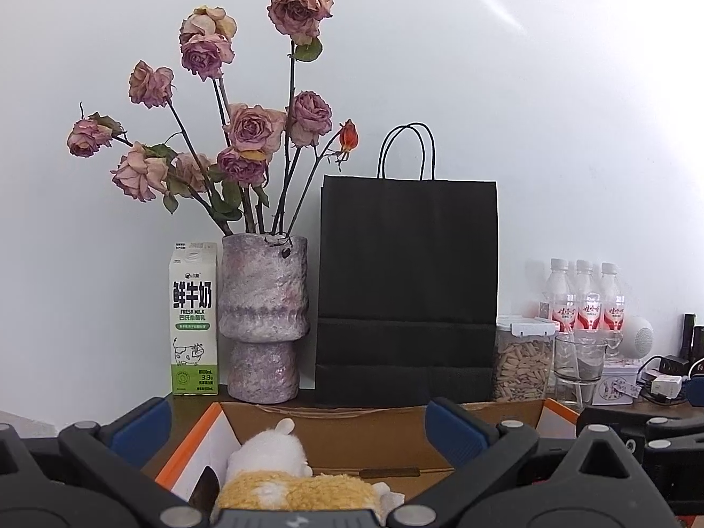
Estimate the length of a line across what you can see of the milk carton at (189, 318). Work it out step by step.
Real size ≈ 7.0 cm
Endpoints: (169, 319), (216, 318)
Size in pixels = sqrt((216 - 169)^2 + (319 - 318)^2) = 47 px
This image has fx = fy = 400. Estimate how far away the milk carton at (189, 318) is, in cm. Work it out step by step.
Depth = focal length * real size / size in pixels = 400 * 7.0 / 47 = 59.6 cm
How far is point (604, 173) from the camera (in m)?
0.565
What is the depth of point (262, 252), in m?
0.527
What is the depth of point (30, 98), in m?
0.676
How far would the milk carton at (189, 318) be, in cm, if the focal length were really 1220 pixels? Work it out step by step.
Depth = focal length * real size / size in pixels = 1220 * 7.0 / 47 = 181.7 cm
